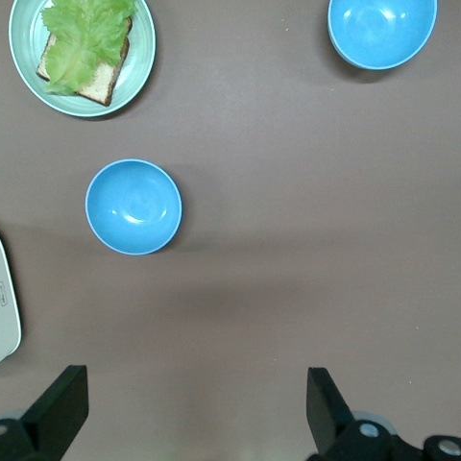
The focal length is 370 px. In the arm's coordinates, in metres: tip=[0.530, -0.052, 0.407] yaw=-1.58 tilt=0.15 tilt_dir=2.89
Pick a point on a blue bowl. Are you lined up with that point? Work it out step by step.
Blue bowl: at (133, 201)
Spot straight below the gripper: (225, 213)
Offset right in the picture ≈ -0.136 m
Offset up in the picture ≈ 0.022 m
Picture right, in the arm's axes = (cos(yaw), sin(yaw)) = (cos(-1.58), sin(-1.58)) = (-0.009, -1.000)
Picture up, in the arm's axes = (-sin(yaw), cos(yaw)) = (1.000, -0.009)
Move = offset right × picture right + offset up × picture up = -0.136 × (-0.009, -1.000) + 0.022 × (1.000, -0.009) = (0.023, 0.136) m
Target = tip + move = (0.530, -0.052) + (0.023, 0.136) = (0.553, 0.084) m
Distance to move = √(0.023² + 0.136²) = 0.138 m
Lined up (within 0.02 m)? 0.138 ≥ 0.02, so no
